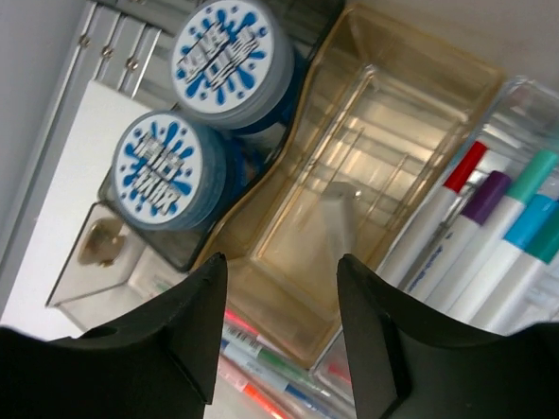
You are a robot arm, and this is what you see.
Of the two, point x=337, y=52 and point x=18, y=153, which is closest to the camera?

point x=337, y=52

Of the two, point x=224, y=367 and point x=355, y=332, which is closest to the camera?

point x=355, y=332

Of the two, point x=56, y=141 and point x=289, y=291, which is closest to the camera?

point x=289, y=291

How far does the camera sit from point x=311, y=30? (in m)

~0.179 m

